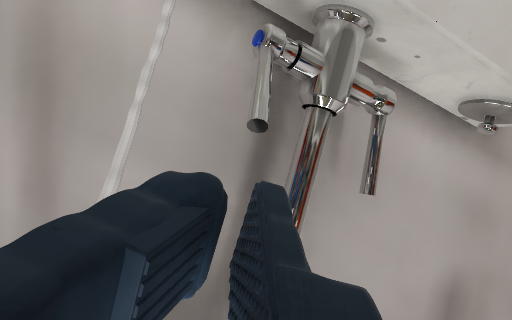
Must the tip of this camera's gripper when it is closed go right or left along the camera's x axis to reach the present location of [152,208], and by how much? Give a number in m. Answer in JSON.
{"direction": "left", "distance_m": 0.019}

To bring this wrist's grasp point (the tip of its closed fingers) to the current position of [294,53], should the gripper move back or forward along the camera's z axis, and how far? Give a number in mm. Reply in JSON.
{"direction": "forward", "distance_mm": 198}

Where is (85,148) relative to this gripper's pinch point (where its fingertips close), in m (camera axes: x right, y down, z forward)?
(-0.122, -0.029, 0.184)

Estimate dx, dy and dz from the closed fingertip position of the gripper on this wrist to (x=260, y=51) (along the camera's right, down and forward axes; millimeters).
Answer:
(8, -101, 183)

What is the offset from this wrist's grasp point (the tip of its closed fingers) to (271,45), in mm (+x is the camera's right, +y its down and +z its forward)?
(17, -106, 185)

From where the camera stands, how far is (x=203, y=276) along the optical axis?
124mm

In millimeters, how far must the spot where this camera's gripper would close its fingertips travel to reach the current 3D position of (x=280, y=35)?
222

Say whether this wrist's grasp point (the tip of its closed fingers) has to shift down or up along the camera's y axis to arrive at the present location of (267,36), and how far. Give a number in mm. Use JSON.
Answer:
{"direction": "up", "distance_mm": 113}

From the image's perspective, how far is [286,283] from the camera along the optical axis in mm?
81

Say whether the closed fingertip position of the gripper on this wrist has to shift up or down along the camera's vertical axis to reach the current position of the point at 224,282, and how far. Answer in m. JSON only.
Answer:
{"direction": "down", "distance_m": 0.088}

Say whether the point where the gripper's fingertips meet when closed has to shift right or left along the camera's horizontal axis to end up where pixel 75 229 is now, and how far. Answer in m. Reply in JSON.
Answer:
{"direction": "left", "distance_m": 0.029}

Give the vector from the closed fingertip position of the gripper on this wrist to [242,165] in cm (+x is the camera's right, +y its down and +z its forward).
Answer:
(-0.7, -1.6, 25.0)

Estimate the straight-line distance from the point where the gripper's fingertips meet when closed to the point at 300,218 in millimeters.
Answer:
210

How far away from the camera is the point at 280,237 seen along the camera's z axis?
10.3 centimetres

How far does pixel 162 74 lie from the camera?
0.355m

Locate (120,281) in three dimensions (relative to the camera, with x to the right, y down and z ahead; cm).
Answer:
(-2.7, 2.4, 8.8)

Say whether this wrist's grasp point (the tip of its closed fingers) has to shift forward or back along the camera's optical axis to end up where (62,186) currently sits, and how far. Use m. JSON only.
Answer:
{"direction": "forward", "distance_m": 0.177}

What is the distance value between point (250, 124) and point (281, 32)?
89 millimetres
